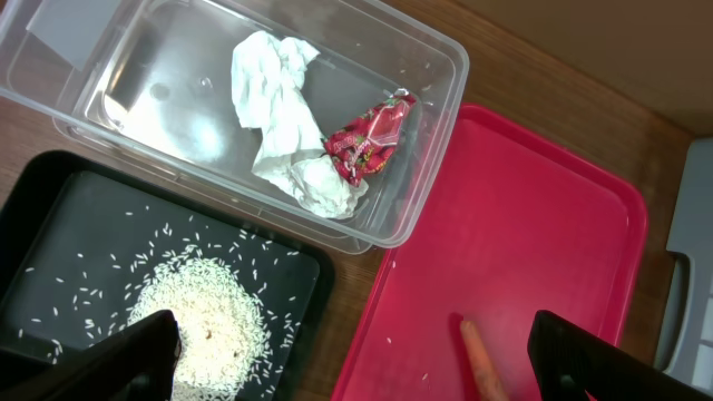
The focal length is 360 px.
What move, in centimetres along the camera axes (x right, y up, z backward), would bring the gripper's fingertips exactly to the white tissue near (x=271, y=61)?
(-7.9, 16.3, -23.9)

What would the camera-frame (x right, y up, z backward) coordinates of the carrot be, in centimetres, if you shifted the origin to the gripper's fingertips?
(13.2, -14.6, -27.0)

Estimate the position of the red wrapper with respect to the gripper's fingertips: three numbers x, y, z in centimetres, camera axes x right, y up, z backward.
(0.4, 8.7, -25.9)

